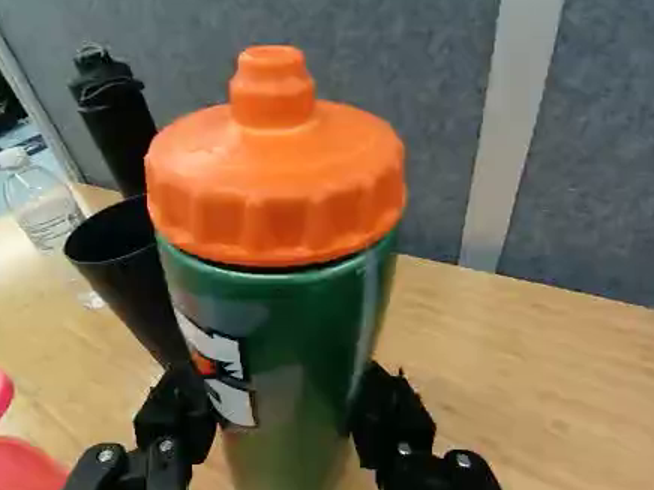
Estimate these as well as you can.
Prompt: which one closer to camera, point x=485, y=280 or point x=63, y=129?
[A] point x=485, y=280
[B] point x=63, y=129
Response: [A]

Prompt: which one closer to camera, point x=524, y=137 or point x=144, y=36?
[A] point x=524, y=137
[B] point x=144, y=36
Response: [A]

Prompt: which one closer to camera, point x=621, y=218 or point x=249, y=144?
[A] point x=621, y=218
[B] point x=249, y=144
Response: [B]

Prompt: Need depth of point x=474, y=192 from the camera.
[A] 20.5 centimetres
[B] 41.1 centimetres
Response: [B]

